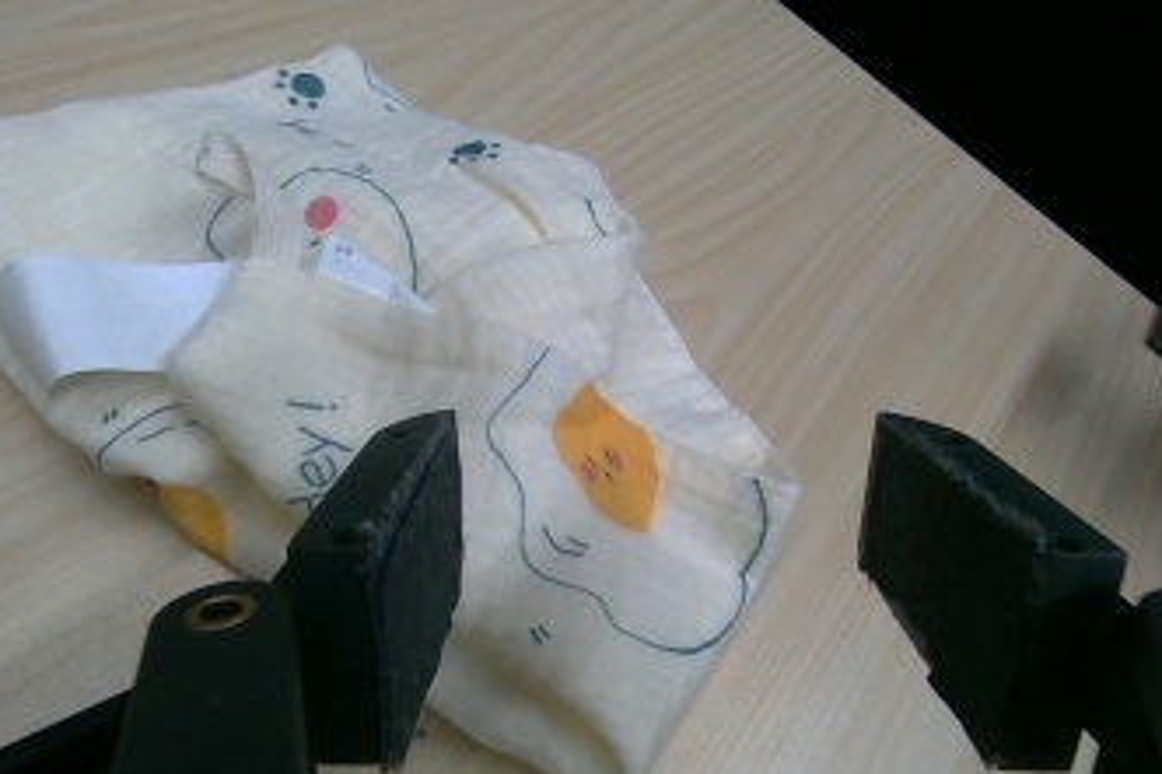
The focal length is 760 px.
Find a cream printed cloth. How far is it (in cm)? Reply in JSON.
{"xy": [260, 264], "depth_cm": 16.5}
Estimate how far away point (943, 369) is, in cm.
27.9
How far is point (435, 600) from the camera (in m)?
0.087
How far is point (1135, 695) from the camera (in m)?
0.065
